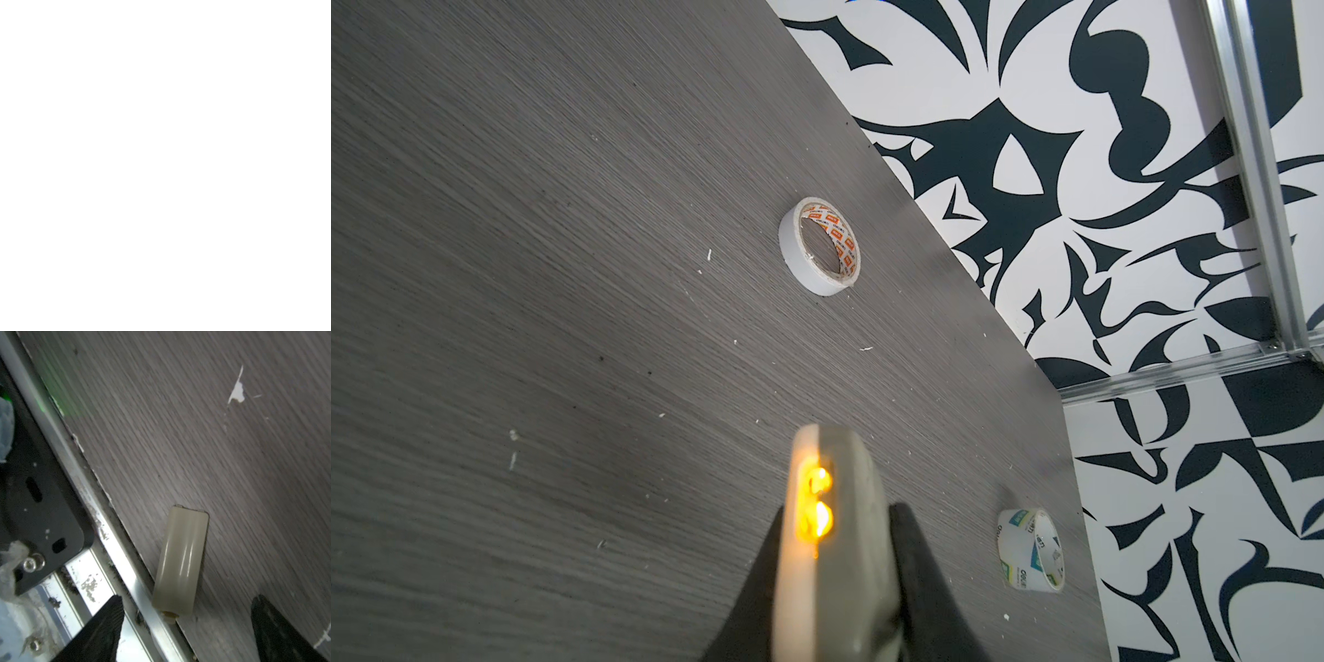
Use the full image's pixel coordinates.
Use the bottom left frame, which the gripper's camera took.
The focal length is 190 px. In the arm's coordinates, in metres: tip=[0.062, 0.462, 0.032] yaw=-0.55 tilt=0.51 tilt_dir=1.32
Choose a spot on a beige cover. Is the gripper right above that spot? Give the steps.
Beige cover: at (181, 557)
Going straight down, the gripper lands at: (190, 591)
Offset right in the image ~ -0.005 m
Offset up in the image ~ 0.018 m
Image right, in the arm's axes = (cos(yaw), sin(yaw)) = (cos(-0.55), sin(-0.55)) = (0.853, -0.523)
Image up, in the arm's axes = (-sin(yaw), cos(yaw)) = (0.523, 0.853)
Move = offset right * image right + offset up * image up = -0.005 * (0.853, -0.523) + 0.018 * (0.523, 0.853) = (0.005, 0.018) m
New position = tip + move = (0.062, 0.462) + (0.005, 0.018) = (0.067, 0.480) m
Distance to move = sqrt(0.005**2 + 0.018**2) = 0.019 m
Lined up (within 0.02 m)? 0.019 < 0.02, so yes
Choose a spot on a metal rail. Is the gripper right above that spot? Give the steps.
Metal rail: at (95, 532)
Going straight down, the gripper lands at: (190, 591)
Offset right in the image ~ -0.060 m
Offset up in the image ~ 0.031 m
Image right, in the arm's axes = (cos(yaw), sin(yaw)) = (cos(-0.55), sin(-0.55)) = (0.853, -0.523)
Image up, in the arm's axes = (-sin(yaw), cos(yaw)) = (0.523, 0.853)
Move = offset right * image right + offset up * image up = -0.060 * (0.853, -0.523) + 0.031 * (0.523, 0.853) = (-0.035, 0.058) m
New position = tip + move = (0.062, 0.462) + (-0.035, 0.058) = (0.027, 0.520) m
Distance to move = sqrt((-0.035)**2 + 0.058**2) = 0.068 m
Lined up (within 0.02 m)? 0.068 >= 0.02, so no
